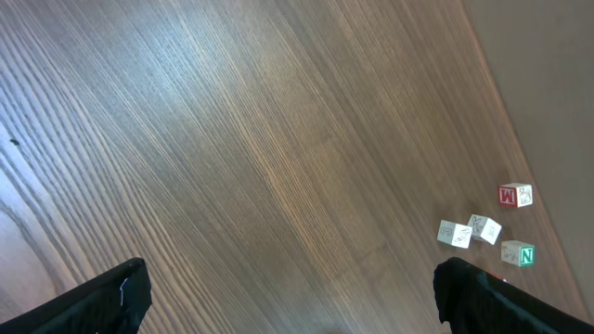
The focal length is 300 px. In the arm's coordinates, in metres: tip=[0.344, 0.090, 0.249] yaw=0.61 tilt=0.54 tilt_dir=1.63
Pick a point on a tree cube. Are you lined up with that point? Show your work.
Tree cube: at (485, 227)
Spot straight below the gripper: (229, 195)
Offset right in the image ≈ 0.352 m
Offset up in the image ≈ -0.051 m
Image right, in the arm's axes = (cos(yaw), sin(yaw)) = (cos(0.61), sin(0.61)) = (0.820, 0.573)
Image up, in the arm's axes = (-sin(yaw), cos(yaw)) = (-0.573, 0.820)
Move = offset right * image right + offset up * image up = 0.352 * (0.820, 0.573) + (-0.051) * (-0.573, 0.820) = (0.318, 0.160) m
Goal = tip + move = (0.344, 0.090) + (0.318, 0.160) = (0.662, 0.250) m
Length of the move = sqrt(0.318^2 + 0.160^2) = 0.356 m
Lined up (within 0.02 m)? 0.356 >= 0.02, so no
